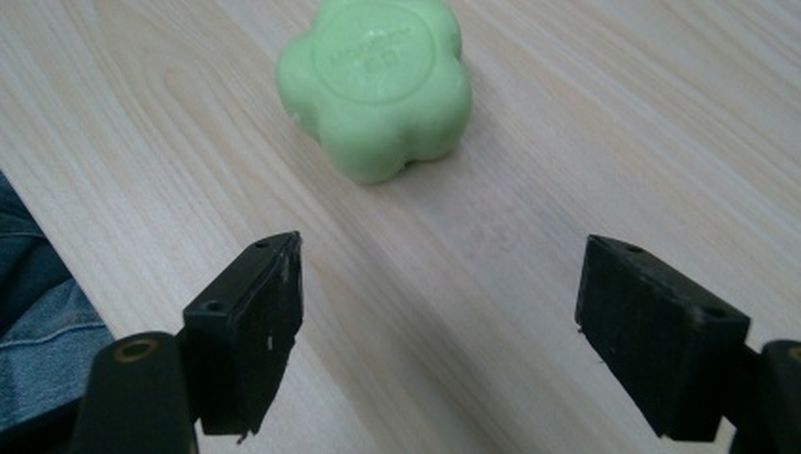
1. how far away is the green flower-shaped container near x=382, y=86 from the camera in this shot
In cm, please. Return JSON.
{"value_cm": 12.5}
